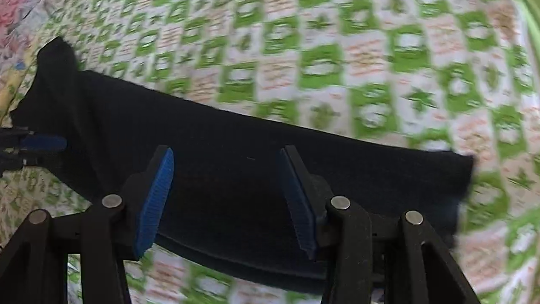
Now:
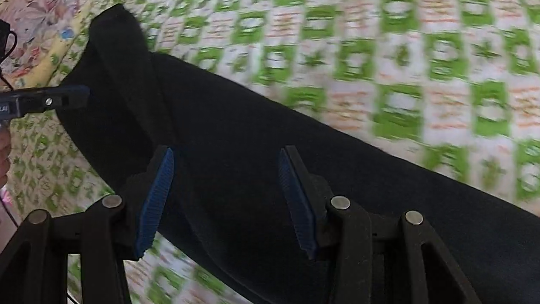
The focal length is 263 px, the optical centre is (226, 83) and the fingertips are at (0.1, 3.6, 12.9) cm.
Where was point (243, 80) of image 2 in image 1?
[141, 82]
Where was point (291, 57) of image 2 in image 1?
[172, 59]
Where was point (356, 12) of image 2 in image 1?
[218, 18]
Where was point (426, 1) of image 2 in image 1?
out of view
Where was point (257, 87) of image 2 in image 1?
[149, 85]
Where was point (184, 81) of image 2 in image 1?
[105, 90]
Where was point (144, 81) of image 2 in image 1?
[75, 94]
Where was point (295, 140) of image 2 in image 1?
[180, 120]
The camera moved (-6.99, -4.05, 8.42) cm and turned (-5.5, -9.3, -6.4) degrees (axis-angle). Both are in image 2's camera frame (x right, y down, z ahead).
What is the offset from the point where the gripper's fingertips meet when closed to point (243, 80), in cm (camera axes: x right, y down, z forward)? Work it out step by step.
In image 1: (141, 82)
Lens distortion: too large to triangulate
Depth ≈ 25.3 cm
Right of the camera = (x - centre x) × depth / focal length = (243 - 226) × 25.3 / 263 = 1.6 cm
Down from the camera = (y - centre y) × depth / focal length = (80 - 83) × 25.3 / 263 = -0.3 cm
Offset = (right, down, depth) - fingertips = (1.6, -0.3, 25.3) - (0.1, 3.6, 12.9) = (1.5, -3.9, 12.4) cm
Between the fingers? no
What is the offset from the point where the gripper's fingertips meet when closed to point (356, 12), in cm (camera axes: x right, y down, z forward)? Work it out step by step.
In image 1: (218, 18)
Lens distortion: too large to triangulate
Depth ≈ 21.5 cm
Right of the camera ≈ 12.0 cm
Down from the camera ≈ -6.5 cm
Offset = (right, down, depth) - fingertips = (12.0, -6.5, 21.5) - (0.1, 3.6, 12.9) = (11.9, -10.1, 8.6) cm
Between the fingers? no
